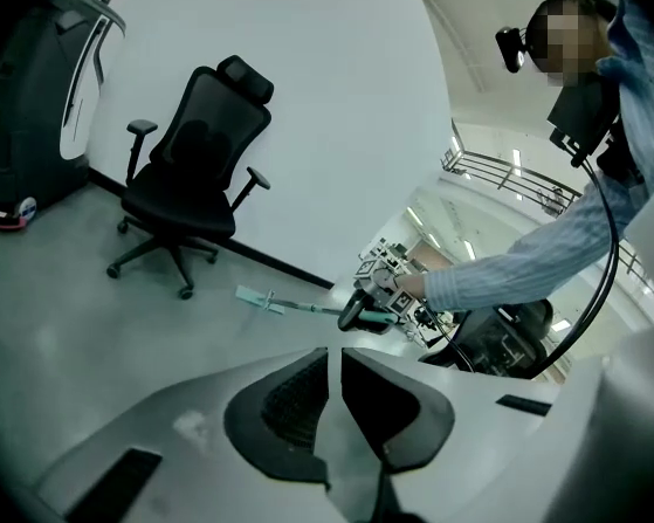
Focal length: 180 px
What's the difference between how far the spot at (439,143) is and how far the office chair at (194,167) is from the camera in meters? Approx. 0.48 m
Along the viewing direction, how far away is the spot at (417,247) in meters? Approx. 5.28 m
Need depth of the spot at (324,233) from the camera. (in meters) Approx. 1.57 m
